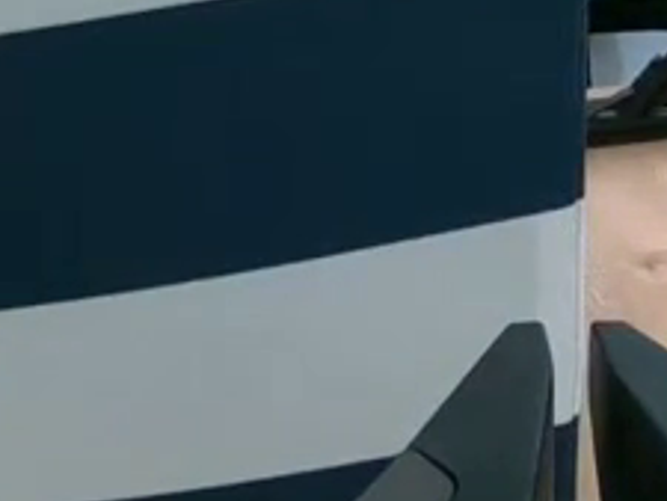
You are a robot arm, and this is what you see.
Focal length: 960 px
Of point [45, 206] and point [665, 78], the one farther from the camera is point [665, 78].
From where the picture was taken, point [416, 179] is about 22.6 centimetres away.
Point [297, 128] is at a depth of 21.9 centimetres.
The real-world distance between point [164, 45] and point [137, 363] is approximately 8.5 centimetres.
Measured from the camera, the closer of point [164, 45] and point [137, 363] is point [164, 45].
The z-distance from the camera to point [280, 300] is 24.2 centimetres.
